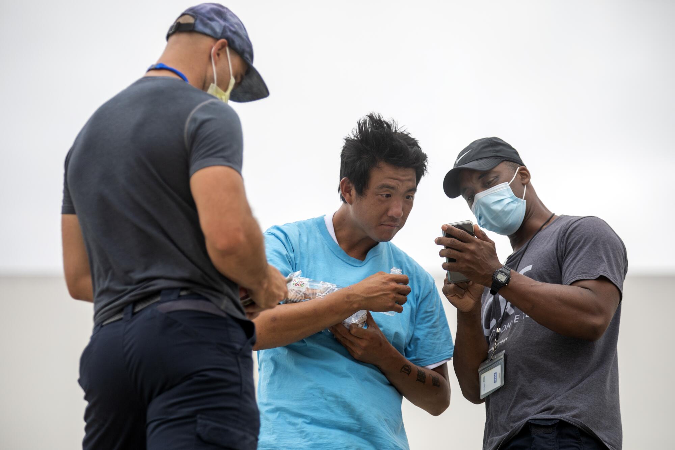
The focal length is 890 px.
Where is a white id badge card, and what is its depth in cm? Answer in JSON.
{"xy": [491, 374], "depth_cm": 185.3}
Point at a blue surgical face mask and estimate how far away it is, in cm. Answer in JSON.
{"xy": [499, 209], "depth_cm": 196.5}
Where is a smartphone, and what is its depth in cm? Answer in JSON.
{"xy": [457, 274], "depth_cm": 188.8}
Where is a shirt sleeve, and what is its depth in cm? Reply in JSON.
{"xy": [429, 328], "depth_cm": 190.7}
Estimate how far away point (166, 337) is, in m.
1.280
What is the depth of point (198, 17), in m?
1.448
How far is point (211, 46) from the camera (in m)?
1.452
